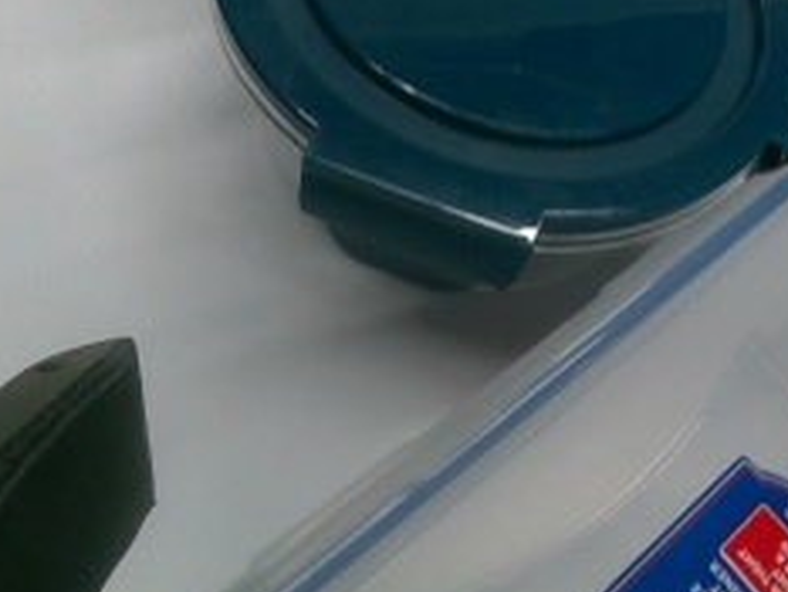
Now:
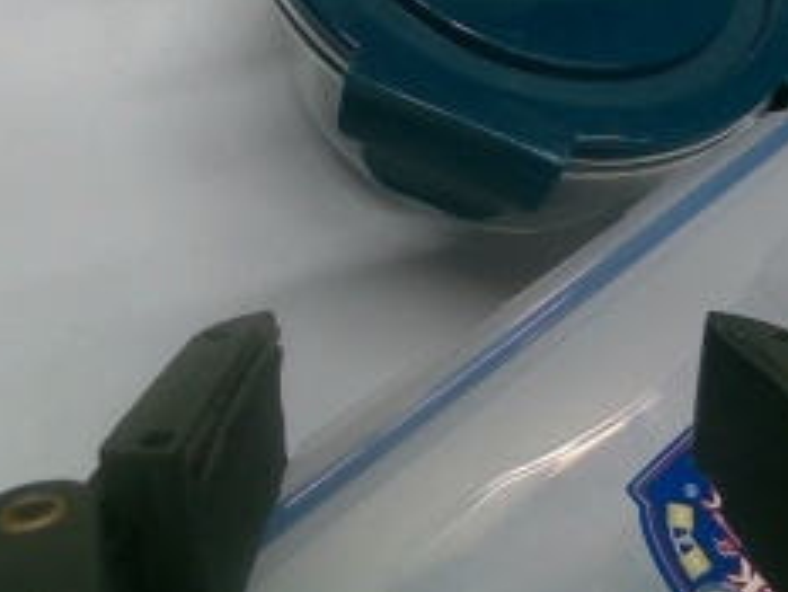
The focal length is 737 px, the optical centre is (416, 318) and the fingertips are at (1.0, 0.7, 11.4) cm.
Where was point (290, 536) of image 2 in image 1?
out of view
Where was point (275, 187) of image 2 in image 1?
[251, 248]
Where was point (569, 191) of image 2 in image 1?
[547, 264]
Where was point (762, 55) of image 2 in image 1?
[750, 110]
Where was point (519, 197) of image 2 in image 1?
[490, 276]
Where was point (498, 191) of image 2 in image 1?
[469, 269]
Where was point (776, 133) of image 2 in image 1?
[763, 198]
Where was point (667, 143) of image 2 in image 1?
[649, 213]
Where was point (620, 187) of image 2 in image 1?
[602, 255]
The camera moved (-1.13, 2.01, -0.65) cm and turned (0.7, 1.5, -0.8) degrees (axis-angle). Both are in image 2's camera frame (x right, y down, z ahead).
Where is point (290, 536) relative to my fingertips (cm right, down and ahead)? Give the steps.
In image 1: out of view, so can't triangulate
Depth ≈ 12.4 cm
Right of the camera = (x - centre x) * depth / focal length = (290 - 416) * 12.4 / 737 = -2.1 cm
Down from the camera = (y - centre y) * depth / focal length = (536 - 318) * 12.4 / 737 = 3.7 cm
From the fingertips = (right, down, depth) - fingertips = (-2.1, 3.7, 12.4) - (1.0, 0.7, 11.4) = (-3.1, 3.0, 1.0) cm
If I closed now, would that point be between the fingertips? no
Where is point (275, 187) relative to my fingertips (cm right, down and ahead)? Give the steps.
In image 1: (251, 248)
Lens distortion: small
Without the rotation = (251, 248) rotated by (-0.7, -1.5, 0.8) degrees = (232, 254)
Shift in y = 254 - 187 = 67 px
Pixels from centre = 254 - 318 = -64 px
Depth = (focal length * move down - pixels from centre * move ahead) / shift = (737 * 2.01 - (-64) * (-0.65)) / 67 = (1481.37 - 41.6) / 67 = 1439.77 / 67 = 21.5 cm
Right of the camera = (x - centre x) * depth / focal length = (275 - 416) * 21.5 / 737 = -4.1 cm
Down from the camera = (y - centre y) * depth / focal length = (187 - 318) * 21.5 / 737 = -3.8 cm
From the fingertips = (right, down, depth) - fingertips = (-4.1, -3.8, 21.5) - (1.0, 0.7, 11.4) = (-5.1, -4.5, 10.1) cm
If I closed now, would that point be between the fingertips? no
